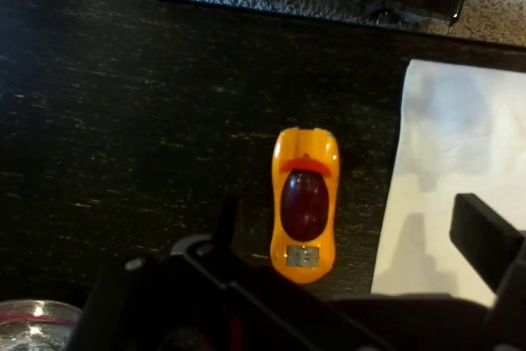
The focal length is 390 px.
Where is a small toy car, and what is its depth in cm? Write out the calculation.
Pixel: (304, 262)
Edges: (274, 204), (334, 206)
Apparent size = sqrt((334 - 274)^2 + (206 - 204)^2) = 60 px
Physical size: about 2.7 cm
Depth = focal length * physical size / apparent size = 390 * 2.7 / 60 = 17.6 cm
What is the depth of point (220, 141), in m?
0.191
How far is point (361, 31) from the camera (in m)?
0.182
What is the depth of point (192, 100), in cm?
19.1
